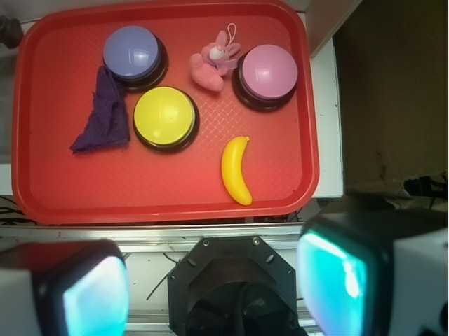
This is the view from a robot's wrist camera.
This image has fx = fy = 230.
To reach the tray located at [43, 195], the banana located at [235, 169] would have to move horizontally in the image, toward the left.
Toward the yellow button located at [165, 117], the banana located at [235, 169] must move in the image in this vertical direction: up.
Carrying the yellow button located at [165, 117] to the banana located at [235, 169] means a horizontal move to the right in the frame.
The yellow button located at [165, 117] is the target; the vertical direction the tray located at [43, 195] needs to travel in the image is up.
